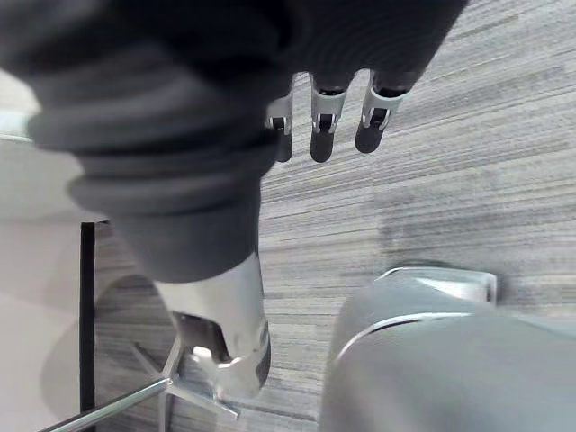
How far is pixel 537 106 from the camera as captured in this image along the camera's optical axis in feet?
1.56

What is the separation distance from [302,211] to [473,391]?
0.56 metres

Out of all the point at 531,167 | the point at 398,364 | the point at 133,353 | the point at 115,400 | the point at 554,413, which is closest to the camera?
the point at 554,413

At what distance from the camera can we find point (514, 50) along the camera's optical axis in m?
0.50

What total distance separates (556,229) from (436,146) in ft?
0.80

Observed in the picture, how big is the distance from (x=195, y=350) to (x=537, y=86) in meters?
0.69

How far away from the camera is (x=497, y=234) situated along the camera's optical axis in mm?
485

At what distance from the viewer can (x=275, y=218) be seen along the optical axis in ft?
2.27

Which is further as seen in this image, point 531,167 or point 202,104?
point 531,167

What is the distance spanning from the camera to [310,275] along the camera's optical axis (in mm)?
633

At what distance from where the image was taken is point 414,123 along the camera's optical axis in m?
0.57

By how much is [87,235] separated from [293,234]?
86.1cm

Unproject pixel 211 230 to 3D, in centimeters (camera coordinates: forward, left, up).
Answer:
(6.6, 1.7, -0.1)

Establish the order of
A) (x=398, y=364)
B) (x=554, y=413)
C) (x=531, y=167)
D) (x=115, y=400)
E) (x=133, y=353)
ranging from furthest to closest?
(x=133, y=353)
(x=115, y=400)
(x=531, y=167)
(x=398, y=364)
(x=554, y=413)

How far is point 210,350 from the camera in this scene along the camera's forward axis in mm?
92

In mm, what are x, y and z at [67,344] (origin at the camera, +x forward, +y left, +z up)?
(980, 769, -431)

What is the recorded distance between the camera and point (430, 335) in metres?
0.15

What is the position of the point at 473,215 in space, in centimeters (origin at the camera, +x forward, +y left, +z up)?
(50.4, -35.8, 1.8)

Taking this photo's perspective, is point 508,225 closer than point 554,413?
No

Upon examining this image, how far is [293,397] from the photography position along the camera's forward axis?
0.62 meters

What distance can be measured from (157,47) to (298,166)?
0.65m

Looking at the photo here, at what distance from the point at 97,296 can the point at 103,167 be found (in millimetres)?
1140

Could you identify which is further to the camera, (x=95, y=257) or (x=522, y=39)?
(x=95, y=257)
